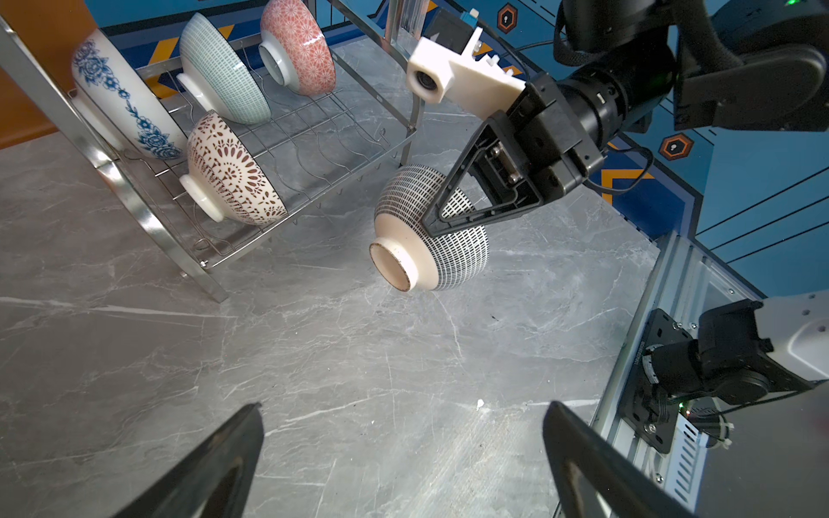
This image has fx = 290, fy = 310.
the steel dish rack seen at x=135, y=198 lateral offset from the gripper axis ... 20 cm left
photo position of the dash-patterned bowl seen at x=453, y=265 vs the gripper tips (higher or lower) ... higher
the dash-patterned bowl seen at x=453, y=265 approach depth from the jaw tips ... 14 cm
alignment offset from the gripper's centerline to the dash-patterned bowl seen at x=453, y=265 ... 4 cm right, 2 cm down
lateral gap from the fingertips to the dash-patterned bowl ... 4 cm right
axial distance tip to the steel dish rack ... 14 cm
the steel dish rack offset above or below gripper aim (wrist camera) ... 3 cm up
